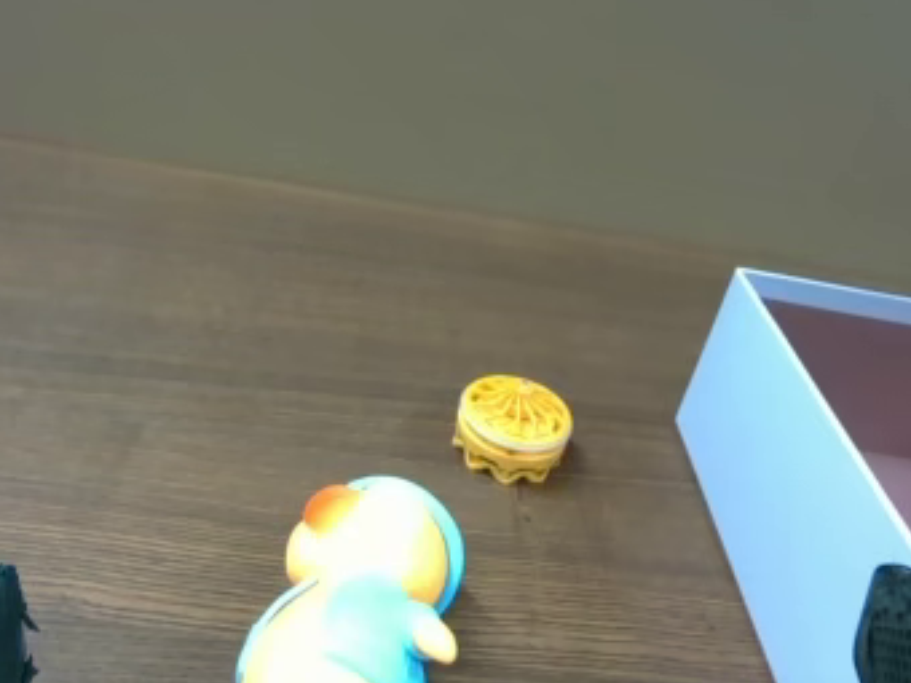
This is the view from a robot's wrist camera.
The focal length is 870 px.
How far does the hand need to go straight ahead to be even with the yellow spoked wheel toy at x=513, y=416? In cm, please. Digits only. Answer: 25.2
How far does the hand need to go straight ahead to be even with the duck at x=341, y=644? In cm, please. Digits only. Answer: 9.9
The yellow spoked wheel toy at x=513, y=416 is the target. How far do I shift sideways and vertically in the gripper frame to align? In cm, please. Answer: 3.0 to the right and 14.3 down
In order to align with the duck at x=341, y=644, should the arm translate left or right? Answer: left
